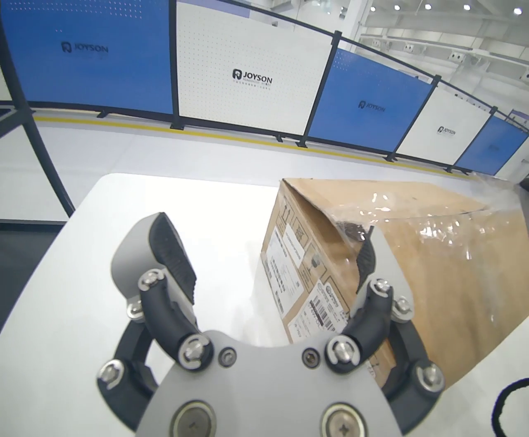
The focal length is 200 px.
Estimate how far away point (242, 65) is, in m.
1.870
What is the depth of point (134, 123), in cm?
199.1
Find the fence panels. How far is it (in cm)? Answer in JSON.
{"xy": [252, 63], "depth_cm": 187.2}
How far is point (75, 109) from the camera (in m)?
1.819
